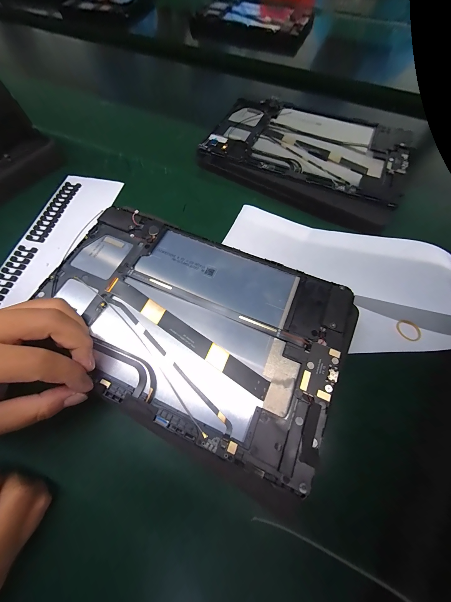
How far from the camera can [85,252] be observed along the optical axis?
0.20 m

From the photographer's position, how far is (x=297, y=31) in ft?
1.49

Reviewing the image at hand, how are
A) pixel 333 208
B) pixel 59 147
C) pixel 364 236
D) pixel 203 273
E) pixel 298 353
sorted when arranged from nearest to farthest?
pixel 298 353, pixel 203 273, pixel 364 236, pixel 333 208, pixel 59 147

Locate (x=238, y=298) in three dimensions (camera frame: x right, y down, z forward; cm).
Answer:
(1.1, -0.2, 18.4)

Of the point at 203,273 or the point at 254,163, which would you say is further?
the point at 254,163

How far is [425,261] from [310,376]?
14.7cm

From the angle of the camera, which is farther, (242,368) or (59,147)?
(59,147)

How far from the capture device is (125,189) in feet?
0.91

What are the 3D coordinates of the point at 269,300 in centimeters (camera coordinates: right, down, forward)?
(3.6, 0.0, 18.4)

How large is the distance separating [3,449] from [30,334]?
0.10m

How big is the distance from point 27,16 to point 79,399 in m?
0.91

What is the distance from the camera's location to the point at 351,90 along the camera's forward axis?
38.0 cm

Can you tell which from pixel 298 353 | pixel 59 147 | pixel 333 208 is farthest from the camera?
pixel 59 147

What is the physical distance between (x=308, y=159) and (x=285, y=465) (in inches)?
12.35

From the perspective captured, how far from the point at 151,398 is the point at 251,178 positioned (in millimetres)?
263

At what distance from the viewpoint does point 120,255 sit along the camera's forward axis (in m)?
0.20

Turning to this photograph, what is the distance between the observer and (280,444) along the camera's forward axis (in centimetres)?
13.7

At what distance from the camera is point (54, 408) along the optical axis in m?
0.14

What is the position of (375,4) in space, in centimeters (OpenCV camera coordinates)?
(38.7, -76.7, 57.6)

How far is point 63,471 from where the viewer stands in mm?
177

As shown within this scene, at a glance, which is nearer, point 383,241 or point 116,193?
point 383,241

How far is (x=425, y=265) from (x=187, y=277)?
0.20m

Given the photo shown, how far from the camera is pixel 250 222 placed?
24.8 centimetres
